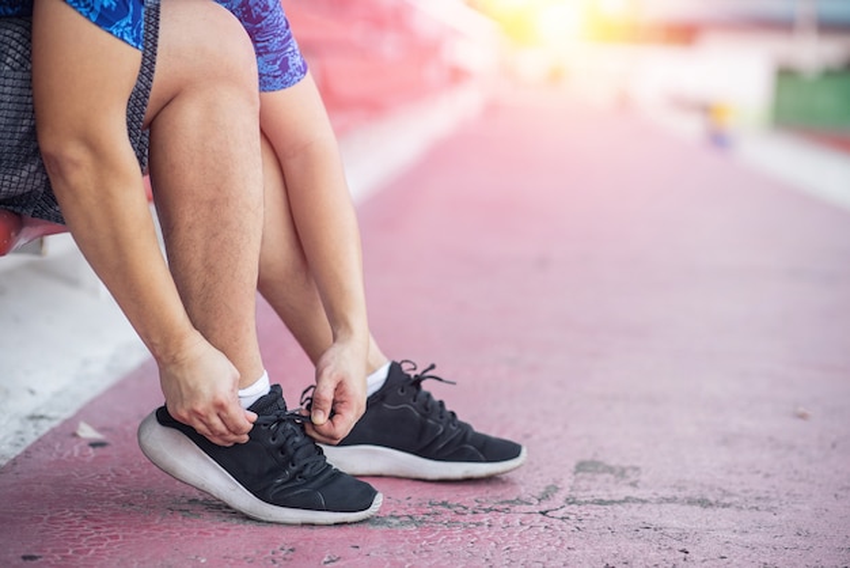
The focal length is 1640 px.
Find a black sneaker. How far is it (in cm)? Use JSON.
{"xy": [261, 469], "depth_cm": 180.4}
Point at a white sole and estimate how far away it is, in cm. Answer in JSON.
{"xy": [223, 481], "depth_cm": 180.6}
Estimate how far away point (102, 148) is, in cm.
161.9
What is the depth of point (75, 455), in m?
2.015
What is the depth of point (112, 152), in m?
1.624
